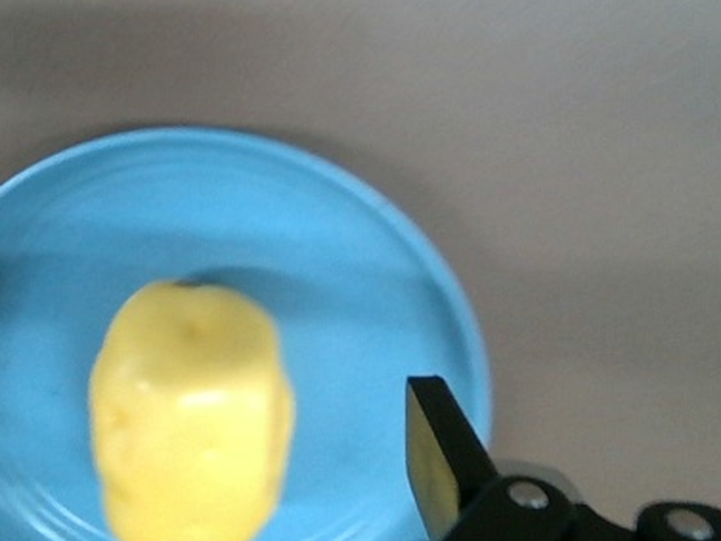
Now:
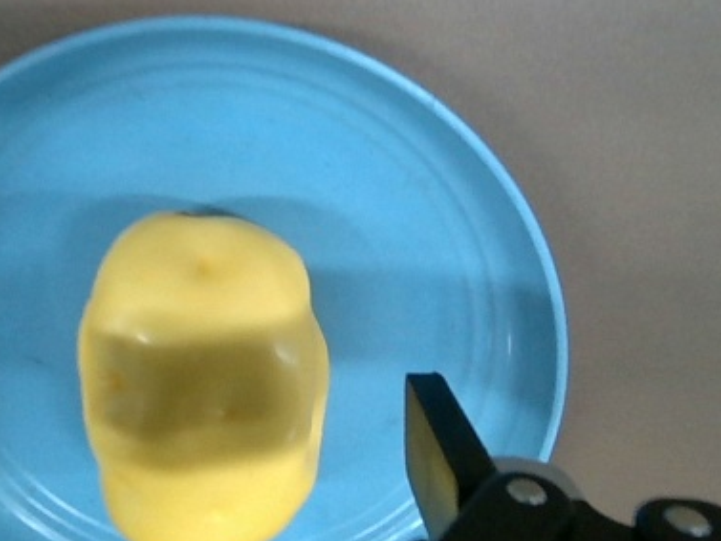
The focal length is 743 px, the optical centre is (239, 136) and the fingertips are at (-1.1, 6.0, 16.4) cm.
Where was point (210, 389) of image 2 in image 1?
[195, 427]
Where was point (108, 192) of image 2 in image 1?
[121, 255]
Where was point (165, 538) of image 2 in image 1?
out of view
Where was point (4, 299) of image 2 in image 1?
[29, 337]
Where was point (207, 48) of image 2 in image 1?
[205, 151]
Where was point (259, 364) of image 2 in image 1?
[235, 408]
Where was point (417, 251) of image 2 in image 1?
[375, 296]
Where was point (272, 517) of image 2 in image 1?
[242, 530]
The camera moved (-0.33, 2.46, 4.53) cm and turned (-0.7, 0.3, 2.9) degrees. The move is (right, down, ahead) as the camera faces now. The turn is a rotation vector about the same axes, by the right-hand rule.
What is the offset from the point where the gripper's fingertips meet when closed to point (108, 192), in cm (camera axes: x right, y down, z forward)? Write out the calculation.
In image 1: (121, 255)
Lens distortion: small
Without the rotation = (121, 255) rotated by (0.7, -0.3, -2.9) degrees = (123, 252)
Parallax in y = 252 - 192 = 60 px
Pixels from centre = 252 - 136 = 116 px
Depth = (focal length × move down - pixels from centre × move ahead) / parallax = (743 × 2.46 - 116 × 4.53) / 60 = (1827.78 - 525.48) / 60 = 1302.3 / 60 = 21.7 cm
Right of the camera = (x - centre x) × depth / focal length = (108 - 239) × 21.7 / 743 = -3.8 cm
Down from the camera = (y - centre y) × depth / focal length = (192 - 136) × 21.7 / 743 = 1.6 cm
Offset = (right, down, depth) - fingertips = (-3.8, 1.6, 21.7) - (-1.1, 6.0, 16.4) = (-2.7, -4.4, 5.3) cm
Is that point where the fingertips would close? no
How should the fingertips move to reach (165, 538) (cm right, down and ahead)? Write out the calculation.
In image 1: out of view, so can't triangulate
Depth ≈ 18.0 cm
Right of the camera = (x - centre x) × depth / focal length = (165 - 239) × 18.0 / 743 = -1.8 cm
Down from the camera = (y - centre y) × depth / focal length = (538 - 136) × 18.0 / 743 = 9.7 cm
Offset = (right, down, depth) - fingertips = (-1.8, 9.7, 18.0) - (-1.1, 6.0, 16.4) = (-0.7, 3.7, 1.6) cm
Is that point where the fingertips would close? no
